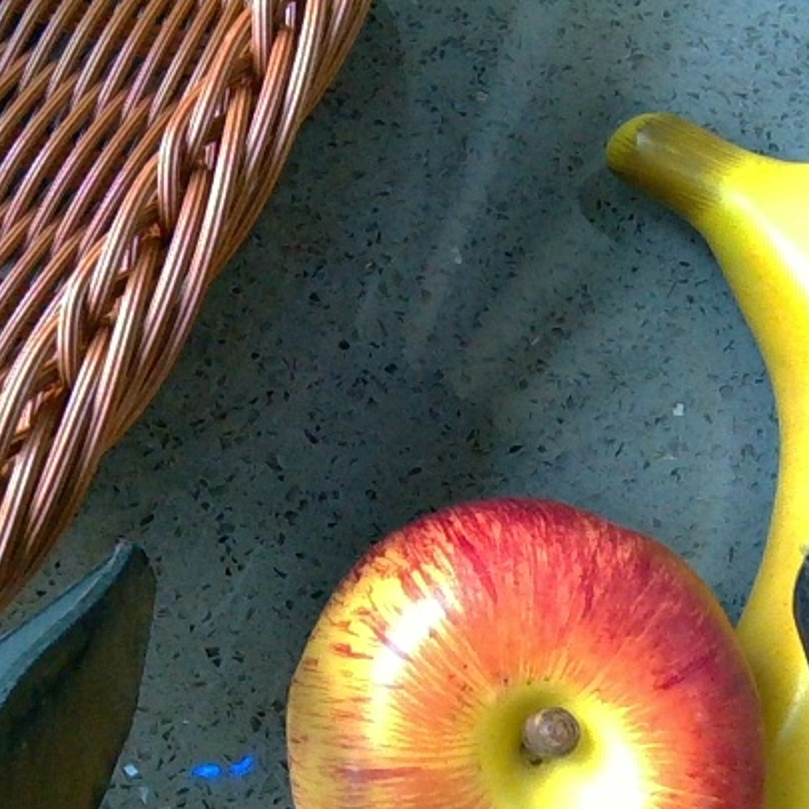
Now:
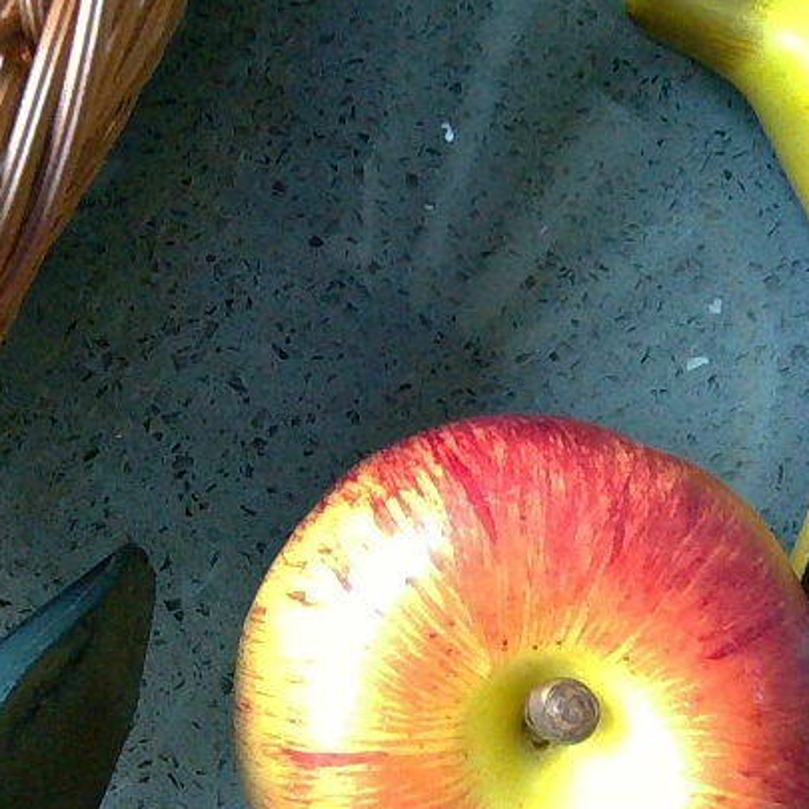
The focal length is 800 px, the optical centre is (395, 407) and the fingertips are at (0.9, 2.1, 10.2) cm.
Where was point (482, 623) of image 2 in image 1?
[488, 665]
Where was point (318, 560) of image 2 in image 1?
[358, 620]
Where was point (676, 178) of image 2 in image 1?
[647, 301]
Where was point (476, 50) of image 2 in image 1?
[482, 188]
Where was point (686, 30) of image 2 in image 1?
[656, 184]
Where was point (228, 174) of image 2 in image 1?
[272, 285]
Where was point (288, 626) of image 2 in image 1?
[337, 672]
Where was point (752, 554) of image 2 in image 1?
[691, 606]
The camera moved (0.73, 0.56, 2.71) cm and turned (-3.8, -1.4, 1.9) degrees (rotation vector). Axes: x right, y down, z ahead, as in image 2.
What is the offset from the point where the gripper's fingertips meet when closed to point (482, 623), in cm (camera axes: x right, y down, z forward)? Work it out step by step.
In image 1: (488, 665)
Lens distortion: small
Corrected for the turn = (488, 665) rotated by (3.8, 1.4, -1.9) degrees = (513, 605)
Shift in x = 513 - 482 = 31 px
Pixels from centre = 513 - 395 = 118 px
Depth = (focal length * move right - pixels from centre * move ahead) / shift = (800 * 0.73 - 118 * 2.71) / 31 = (584 - 319.78) / 31 = 264.22 / 31 = 8.5 cm
Right of the camera = (x - centre x) * depth / focal length = (482 - 395) * 8.5 / 800 = 0.9 cm
Down from the camera = (y - centre y) * depth / focal length = (623 - 407) * 8.5 / 800 = 2.3 cm
Offset = (right, down, depth) - fingertips = (0.9, 2.3, 8.5) - (0.9, 2.1, 10.2) = (0.0, 0.2, -1.7) cm
Between the fingers? yes
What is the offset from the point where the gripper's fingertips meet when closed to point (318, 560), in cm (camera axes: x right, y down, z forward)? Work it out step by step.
In image 1: (358, 620)
Lens distortion: small
Corrected for the turn = (358, 620) rotated by (3.8, 1.4, -1.9) degrees = (384, 565)
Shift in x = 384 - 318 = 66 px
Pixels from centre = 384 - 395 = -11 px
Depth = (focal length * move right - pixels from centre * move ahead) / shift = (800 * 0.73 - (-11) * 2.71) / 66 = (584 - (-29.81)) / 66 = 613.81 / 66 = 9.3 cm
Right of the camera = (x - centre x) * depth / focal length = (318 - 395) * 9.3 / 800 = -0.9 cm
Down from the camera = (y - centre y) * depth / focal length = (560 - 407) * 9.3 / 800 = 1.8 cm
Offset = (right, down, depth) - fingertips = (-0.9, 1.8, 9.3) - (0.9, 2.1, 10.2) = (-1.8, -0.3, -0.9) cm
Between the fingers? yes
